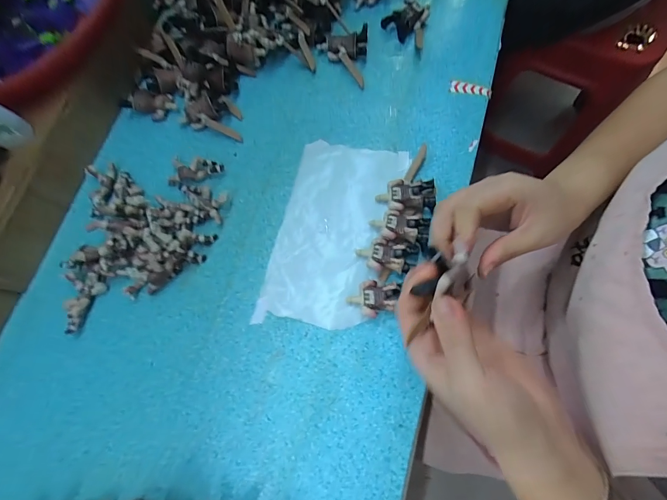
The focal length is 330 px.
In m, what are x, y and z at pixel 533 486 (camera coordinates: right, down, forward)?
(0.123, 0.146, 0.202)

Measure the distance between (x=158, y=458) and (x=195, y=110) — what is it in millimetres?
353

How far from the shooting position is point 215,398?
12.38 inches

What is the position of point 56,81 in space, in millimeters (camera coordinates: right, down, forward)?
(-282, -172, 350)

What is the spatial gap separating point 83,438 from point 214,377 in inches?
5.09

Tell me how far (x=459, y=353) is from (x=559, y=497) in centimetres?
10.8

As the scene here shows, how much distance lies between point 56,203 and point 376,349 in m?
0.370

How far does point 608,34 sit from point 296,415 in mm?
947

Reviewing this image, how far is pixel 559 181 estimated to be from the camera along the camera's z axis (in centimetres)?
26.5

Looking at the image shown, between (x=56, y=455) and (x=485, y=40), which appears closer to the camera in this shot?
(x=56, y=455)

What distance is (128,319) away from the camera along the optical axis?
1.129 ft

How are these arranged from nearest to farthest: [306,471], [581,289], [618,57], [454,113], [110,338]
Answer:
[581,289], [306,471], [110,338], [454,113], [618,57]

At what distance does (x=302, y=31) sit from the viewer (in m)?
0.396

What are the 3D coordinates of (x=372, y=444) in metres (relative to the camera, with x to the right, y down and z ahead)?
(0.035, 0.171, 0.292)

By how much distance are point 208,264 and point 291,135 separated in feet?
0.568

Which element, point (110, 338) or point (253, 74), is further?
point (253, 74)

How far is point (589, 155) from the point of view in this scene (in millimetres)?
300

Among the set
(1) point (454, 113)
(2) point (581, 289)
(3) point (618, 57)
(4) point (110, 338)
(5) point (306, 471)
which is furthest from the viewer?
(3) point (618, 57)

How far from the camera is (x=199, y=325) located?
0.335 metres

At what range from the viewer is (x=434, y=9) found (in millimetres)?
427

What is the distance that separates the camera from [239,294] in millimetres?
341

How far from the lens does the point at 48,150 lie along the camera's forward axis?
35.6cm

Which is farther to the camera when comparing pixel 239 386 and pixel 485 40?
pixel 485 40
